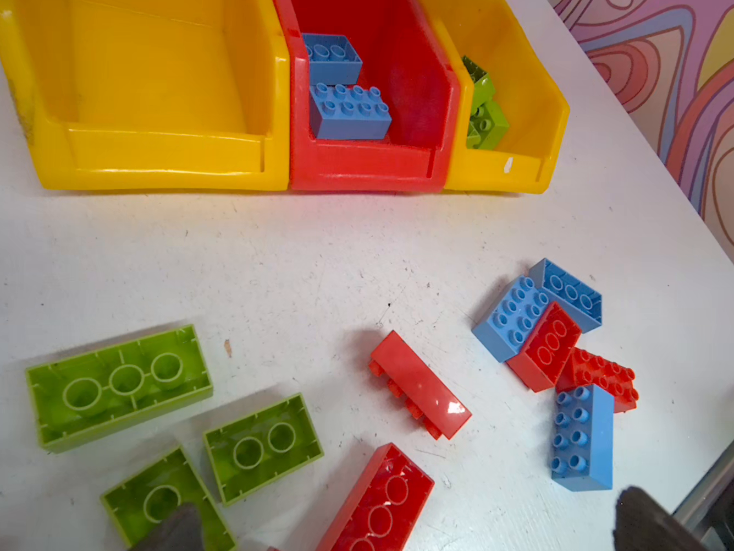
How wide is the green brick at column 111, row 388, so I know how far to open the claw? Roughly is fine. Reply in plain English.
Something like 3 cm.

Range to the red lego at column 364, row 539? Roughly is fine. Reply in plain English.
Depth: 17 cm.

What distance separates the green brick at column 111, row 388 from the camera? Roughly is fine. Reply in plain English.
Estimated at 16 cm.

